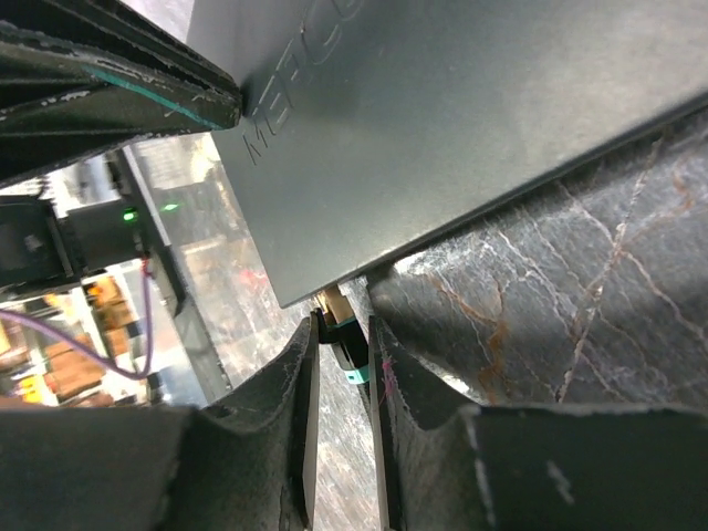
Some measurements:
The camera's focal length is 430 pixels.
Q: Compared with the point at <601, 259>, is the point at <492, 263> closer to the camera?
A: no
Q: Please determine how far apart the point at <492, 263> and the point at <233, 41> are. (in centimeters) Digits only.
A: 9.4
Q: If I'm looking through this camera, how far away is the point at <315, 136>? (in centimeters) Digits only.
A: 10.4
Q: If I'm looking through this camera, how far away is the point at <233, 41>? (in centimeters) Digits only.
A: 12.1
